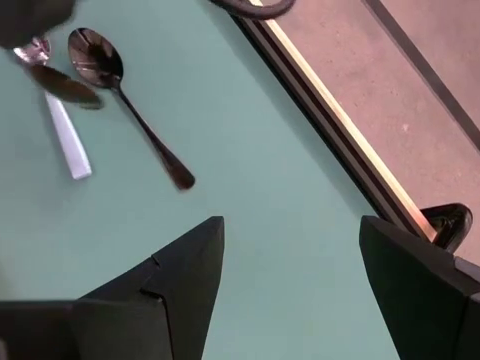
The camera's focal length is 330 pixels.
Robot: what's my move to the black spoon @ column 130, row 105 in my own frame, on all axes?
Left 14.1 cm, up 1.4 cm and forward 21.0 cm.
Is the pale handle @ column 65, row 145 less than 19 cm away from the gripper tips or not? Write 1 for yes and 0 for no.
0
